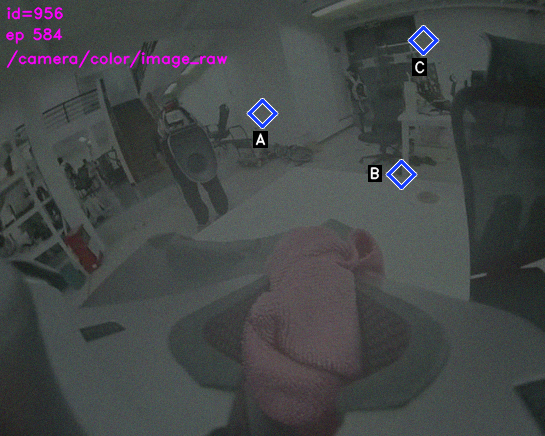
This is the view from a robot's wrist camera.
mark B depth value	1.77 m
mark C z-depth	1.93 m
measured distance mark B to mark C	3.62 m
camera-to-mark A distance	3.45 m
